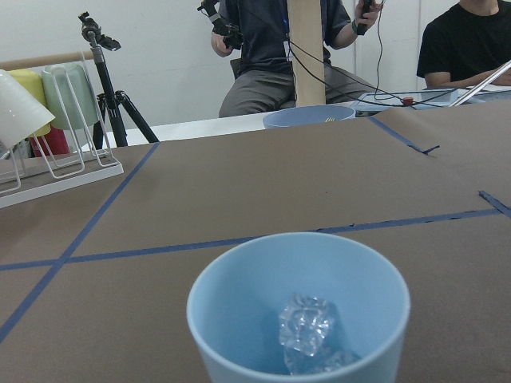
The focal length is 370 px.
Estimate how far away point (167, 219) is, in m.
0.395
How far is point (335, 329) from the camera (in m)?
0.167
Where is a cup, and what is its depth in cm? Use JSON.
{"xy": [239, 320], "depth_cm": 15.7}
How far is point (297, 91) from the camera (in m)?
1.253
